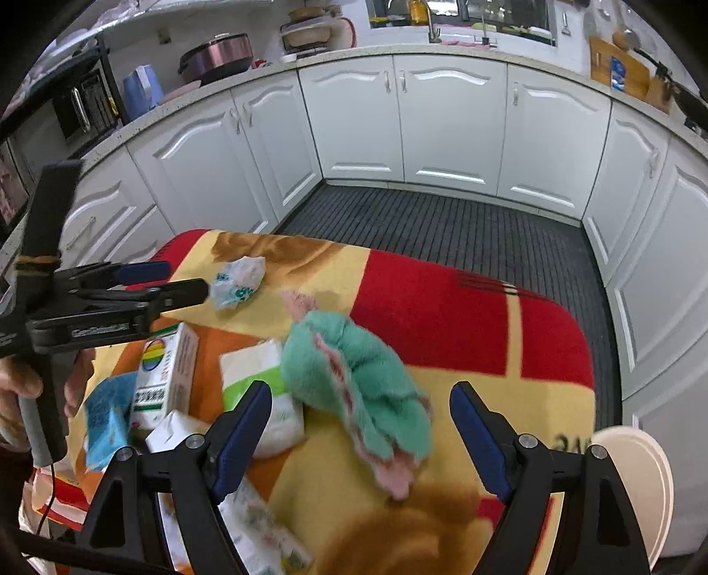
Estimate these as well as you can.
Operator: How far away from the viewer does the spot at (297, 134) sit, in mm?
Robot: Maybe 1058 millimetres.
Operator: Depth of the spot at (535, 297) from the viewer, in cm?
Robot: That's 20.4 centimetres.
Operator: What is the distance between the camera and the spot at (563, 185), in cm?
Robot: It's roughly 86.1 centimetres from the lens.
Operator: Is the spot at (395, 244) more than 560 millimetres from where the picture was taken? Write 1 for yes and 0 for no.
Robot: 1
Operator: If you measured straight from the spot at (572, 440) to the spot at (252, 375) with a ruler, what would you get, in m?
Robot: 0.231 metres
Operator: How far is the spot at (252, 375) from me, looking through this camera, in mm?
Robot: The camera is 177 millimetres from the spot at (252, 375).
